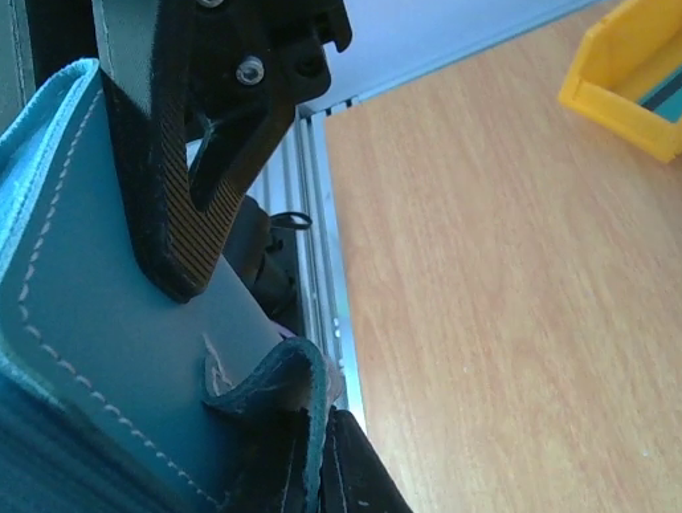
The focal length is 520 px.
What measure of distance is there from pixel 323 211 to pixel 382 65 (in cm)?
23.8

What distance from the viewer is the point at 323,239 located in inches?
22.84

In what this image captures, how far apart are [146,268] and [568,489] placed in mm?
389

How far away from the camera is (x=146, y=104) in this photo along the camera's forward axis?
8.8 centimetres

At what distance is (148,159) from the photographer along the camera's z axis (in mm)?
87

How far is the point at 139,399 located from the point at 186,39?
69mm

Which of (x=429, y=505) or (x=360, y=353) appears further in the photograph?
(x=360, y=353)

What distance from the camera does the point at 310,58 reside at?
0.473 feet

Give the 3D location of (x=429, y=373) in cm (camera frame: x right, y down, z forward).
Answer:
(7.7, 10.2, 46.0)

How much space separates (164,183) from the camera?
0.090 metres

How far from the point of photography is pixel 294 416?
8.5 cm

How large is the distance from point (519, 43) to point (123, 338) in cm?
63.4

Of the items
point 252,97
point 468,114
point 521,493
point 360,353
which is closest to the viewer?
point 252,97

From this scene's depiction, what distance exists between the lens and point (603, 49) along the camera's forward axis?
0.483 metres

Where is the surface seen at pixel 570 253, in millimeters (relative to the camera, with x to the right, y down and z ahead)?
(199, -2, 463)

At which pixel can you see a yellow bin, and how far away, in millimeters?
[666,57], 514 millimeters

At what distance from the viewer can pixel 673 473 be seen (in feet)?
1.187

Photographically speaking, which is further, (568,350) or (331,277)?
(331,277)
